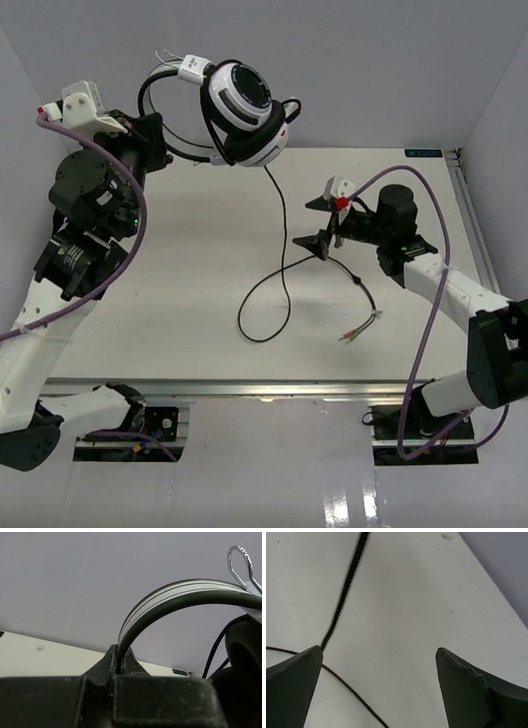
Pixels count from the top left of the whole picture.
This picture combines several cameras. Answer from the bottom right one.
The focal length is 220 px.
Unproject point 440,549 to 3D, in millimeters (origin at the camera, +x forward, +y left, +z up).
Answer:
(572, -115, 213)

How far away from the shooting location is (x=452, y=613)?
46.7 centimetres

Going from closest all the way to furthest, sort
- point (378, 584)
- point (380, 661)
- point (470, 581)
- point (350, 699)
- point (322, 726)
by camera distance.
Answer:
point (322, 726)
point (350, 699)
point (380, 661)
point (378, 584)
point (470, 581)

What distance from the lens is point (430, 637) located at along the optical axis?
0.421 metres

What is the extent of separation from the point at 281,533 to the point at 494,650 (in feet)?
1.729

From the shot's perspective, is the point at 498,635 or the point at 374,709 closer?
the point at 374,709

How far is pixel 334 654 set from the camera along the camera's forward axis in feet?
1.170

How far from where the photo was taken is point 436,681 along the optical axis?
0.379 m

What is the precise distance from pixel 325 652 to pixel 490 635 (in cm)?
33.7

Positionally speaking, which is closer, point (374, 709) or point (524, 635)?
point (374, 709)

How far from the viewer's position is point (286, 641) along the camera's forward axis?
34.7cm

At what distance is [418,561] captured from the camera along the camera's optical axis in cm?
52.6

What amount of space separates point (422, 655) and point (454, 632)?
95 mm

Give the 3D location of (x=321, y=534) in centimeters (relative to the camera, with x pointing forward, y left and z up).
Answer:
(49.5, 17.9, 22.6)

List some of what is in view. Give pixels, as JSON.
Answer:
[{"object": "cord", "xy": [348, 582]}]

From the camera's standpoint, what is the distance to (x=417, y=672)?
14.87 inches

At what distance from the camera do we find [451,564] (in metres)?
0.552

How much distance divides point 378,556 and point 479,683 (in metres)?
0.465
